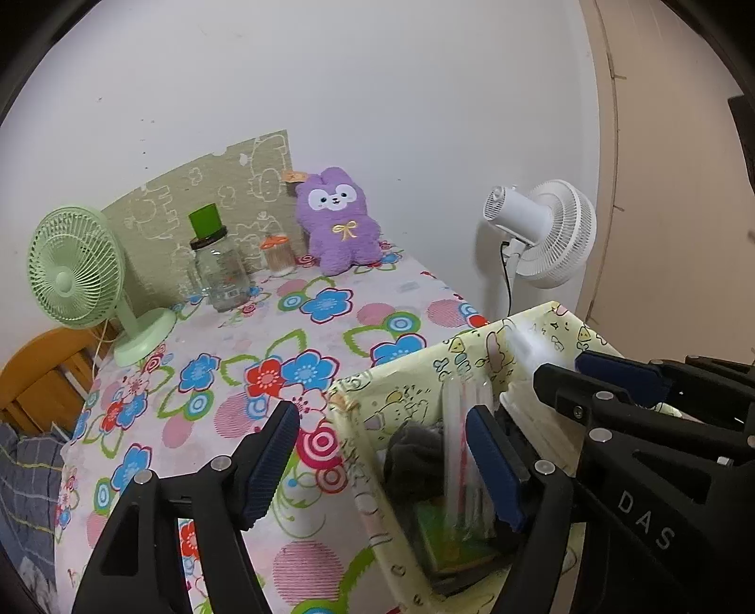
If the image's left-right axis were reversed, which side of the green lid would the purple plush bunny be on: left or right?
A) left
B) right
A
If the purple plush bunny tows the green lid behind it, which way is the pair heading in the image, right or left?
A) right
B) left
A
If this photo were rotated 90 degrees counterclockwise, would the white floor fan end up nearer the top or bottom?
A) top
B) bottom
A
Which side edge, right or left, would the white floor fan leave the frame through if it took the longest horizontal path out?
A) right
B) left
B
